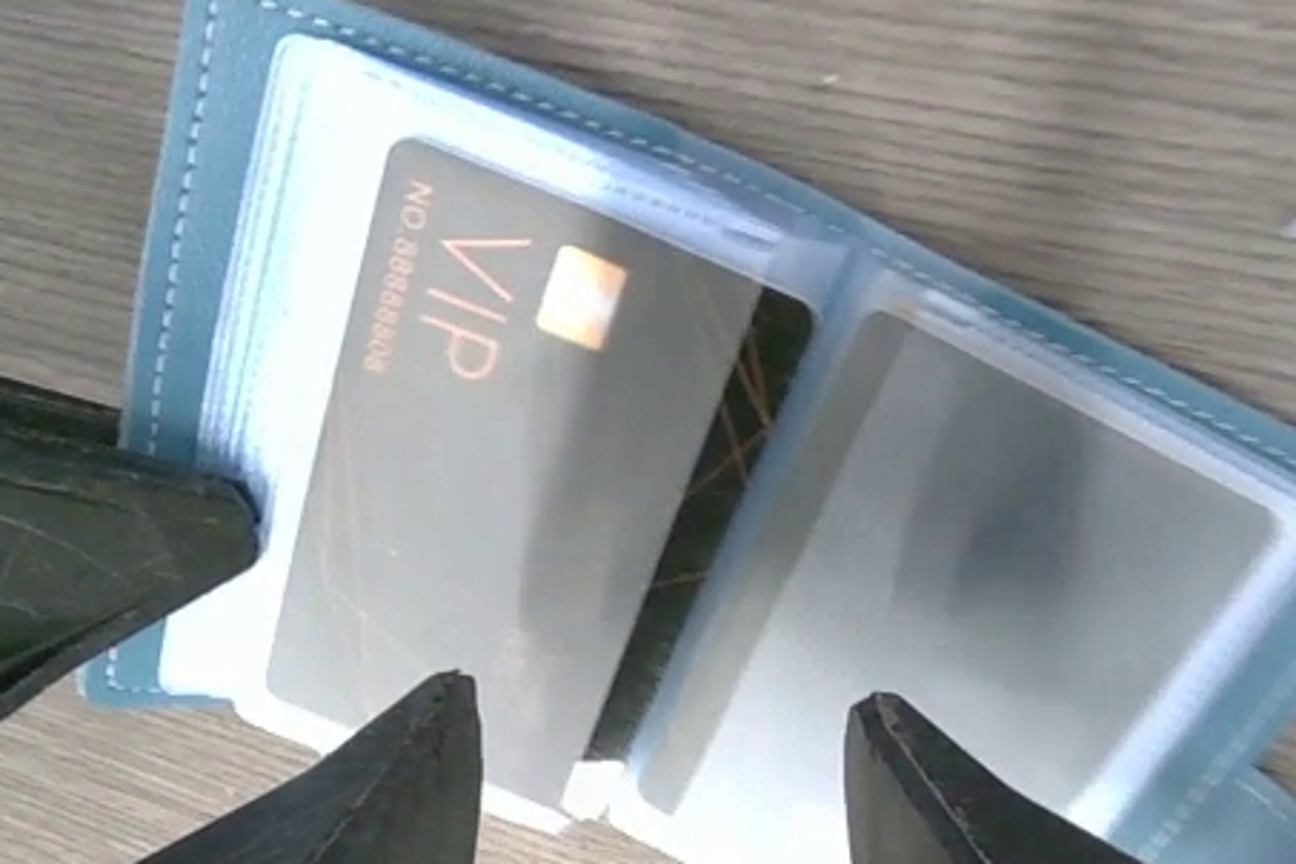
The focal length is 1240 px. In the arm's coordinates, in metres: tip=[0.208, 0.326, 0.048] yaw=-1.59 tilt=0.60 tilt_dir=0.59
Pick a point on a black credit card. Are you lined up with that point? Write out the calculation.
Black credit card: pixel (539, 353)
Spot straight below the gripper: (738, 626)
Gap right in the image ~ -0.024 m
Gap up in the image ~ 0.039 m
Image right, in the arm's axes = (cos(yaw), sin(yaw)) = (cos(-1.59), sin(-1.59)) = (-0.019, -1.000)
Image up, in the arm's axes = (-sin(yaw), cos(yaw)) = (1.000, -0.019)
Move = gap right * image right + gap up * image up = -0.024 * (-0.019, -1.000) + 0.039 * (1.000, -0.019) = (0.039, 0.023) m
New position = tip + move = (0.208, 0.326) + (0.039, 0.023) = (0.247, 0.349) m
Length of the move = sqrt(0.039**2 + 0.023**2) = 0.045 m
Lined up (within 0.02 m)? 0.045 >= 0.02, so no
